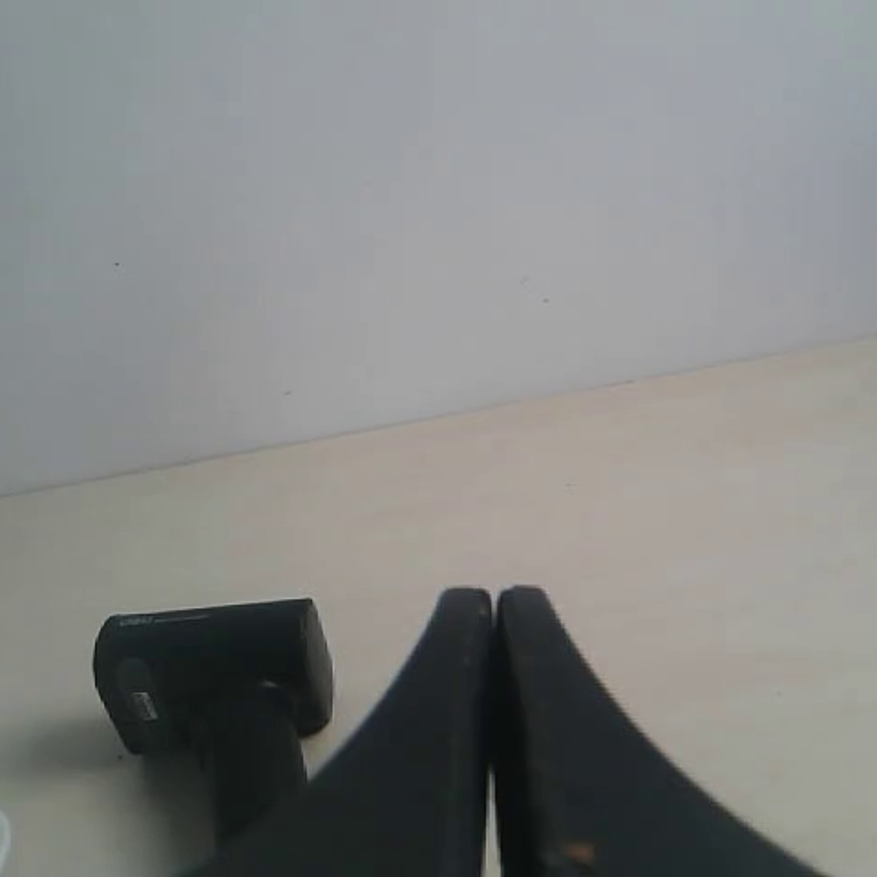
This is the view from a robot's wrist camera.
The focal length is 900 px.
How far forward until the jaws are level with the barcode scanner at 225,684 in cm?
roughly 22.4 cm
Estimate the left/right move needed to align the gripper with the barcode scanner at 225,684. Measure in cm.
left 11.3 cm
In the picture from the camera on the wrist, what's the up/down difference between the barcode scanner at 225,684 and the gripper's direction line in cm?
down 17.7 cm
